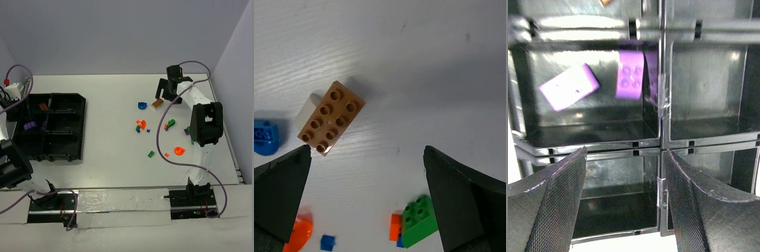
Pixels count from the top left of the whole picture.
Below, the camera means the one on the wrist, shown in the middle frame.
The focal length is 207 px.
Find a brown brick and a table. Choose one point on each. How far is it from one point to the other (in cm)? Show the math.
Brown brick: at (331, 118), depth ≈ 17.6 cm
Table: at (437, 79), depth ≈ 18.2 cm
Difference across the image ≈ 10.0 cm
Depth difference = 18.2 - 17.6 = 0.6 cm
Straight-line distance = √(difference across the image² + depth difference²) = √(10.0² + 0.6²) = 10.0 cm
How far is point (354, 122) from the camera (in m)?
0.205
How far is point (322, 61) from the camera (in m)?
0.189
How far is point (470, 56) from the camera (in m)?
0.173
